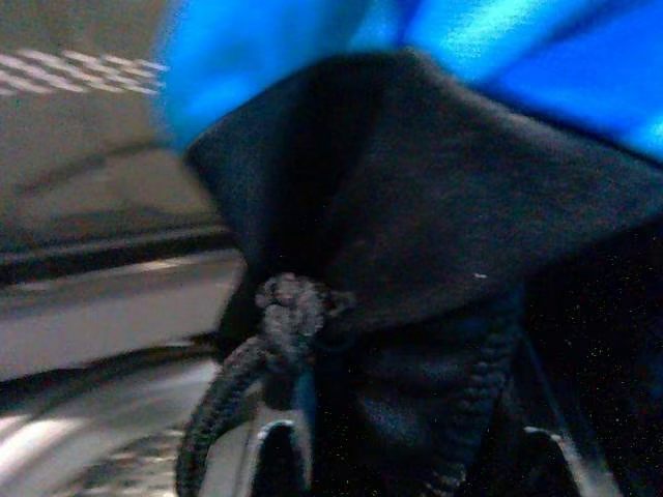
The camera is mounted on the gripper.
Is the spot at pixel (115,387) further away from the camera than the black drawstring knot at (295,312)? Yes.
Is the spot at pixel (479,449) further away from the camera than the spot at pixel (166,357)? No.
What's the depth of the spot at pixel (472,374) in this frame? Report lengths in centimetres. 7.1
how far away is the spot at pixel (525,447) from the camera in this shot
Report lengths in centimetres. 7.6
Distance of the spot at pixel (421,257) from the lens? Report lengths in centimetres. 6.2
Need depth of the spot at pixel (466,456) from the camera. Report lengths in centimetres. 7.2
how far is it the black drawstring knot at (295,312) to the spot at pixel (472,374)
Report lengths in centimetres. 3.2
